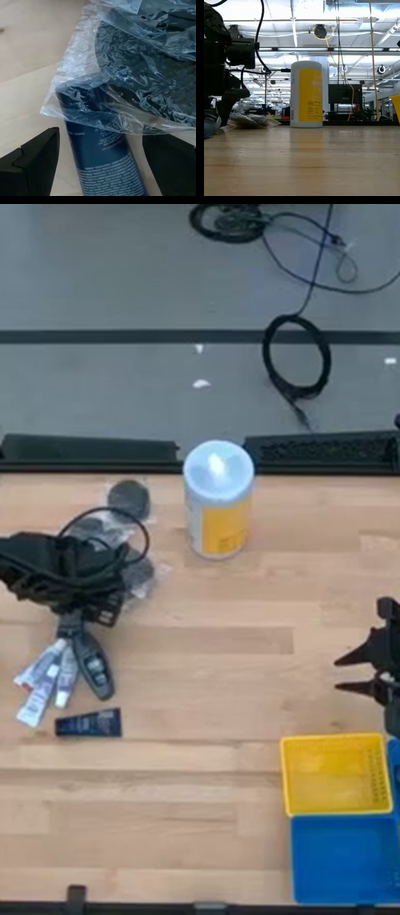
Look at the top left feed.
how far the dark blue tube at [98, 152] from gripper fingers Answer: 1.7 cm
